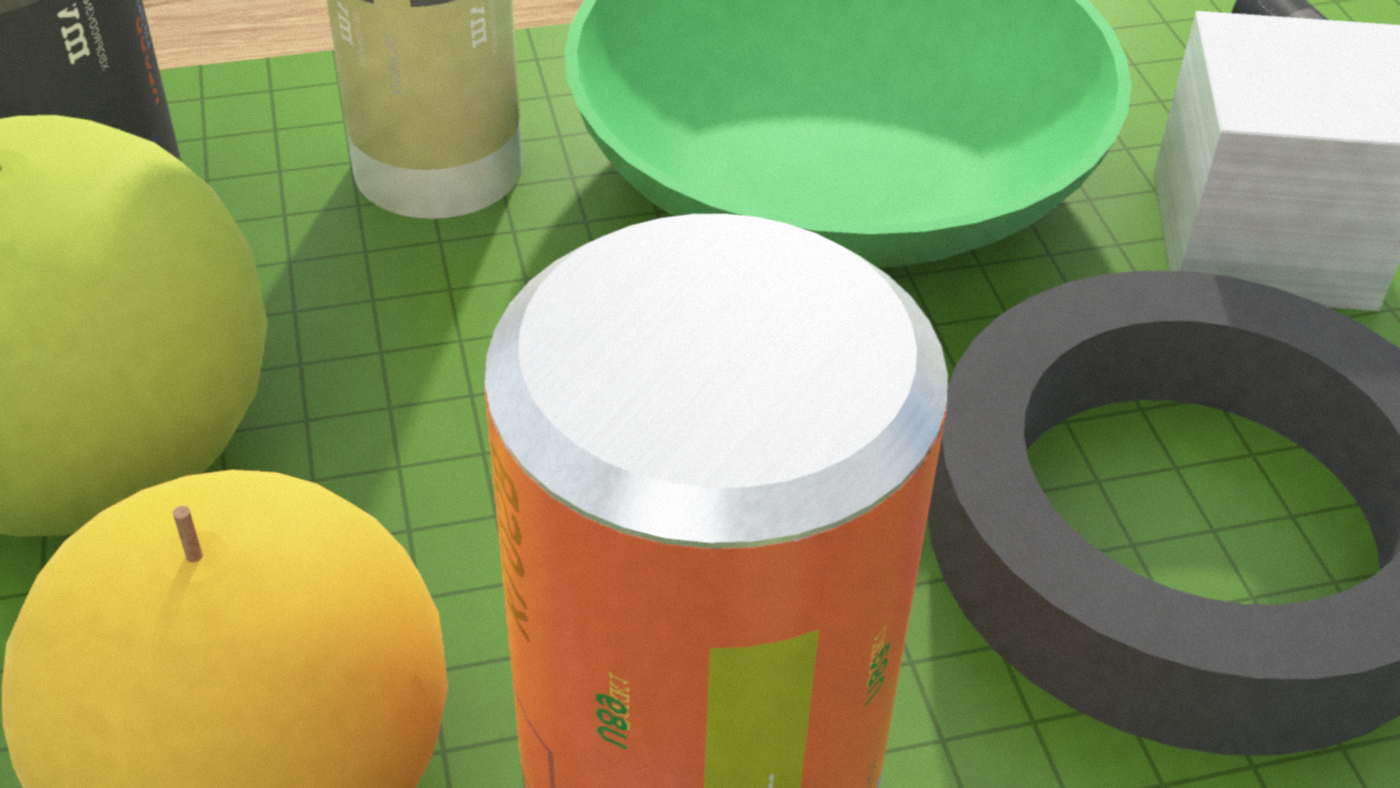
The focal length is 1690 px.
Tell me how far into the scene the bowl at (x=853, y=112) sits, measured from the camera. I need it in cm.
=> Approximately 44.4 cm
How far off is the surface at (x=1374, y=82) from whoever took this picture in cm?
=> Approximately 38.1 cm
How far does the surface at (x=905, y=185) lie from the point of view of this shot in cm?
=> Approximately 42.2 cm
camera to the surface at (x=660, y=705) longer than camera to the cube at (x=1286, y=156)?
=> Nope
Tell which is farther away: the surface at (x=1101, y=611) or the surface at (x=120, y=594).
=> The surface at (x=1101, y=611)
